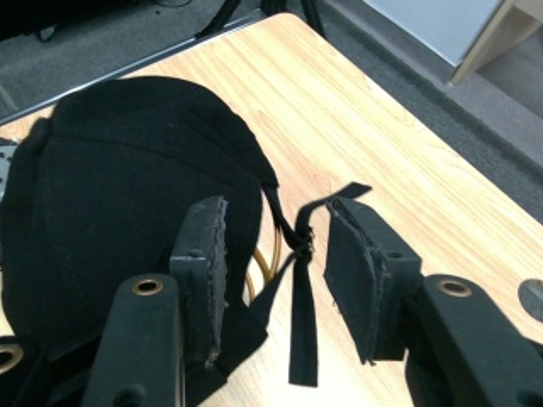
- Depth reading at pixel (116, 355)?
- That's 5.3cm.
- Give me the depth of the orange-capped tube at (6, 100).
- I'd need a view that shows the orange-capped tube, and this one doesn't.
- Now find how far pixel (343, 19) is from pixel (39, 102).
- About 130.4cm, straight-line.
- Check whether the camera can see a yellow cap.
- no
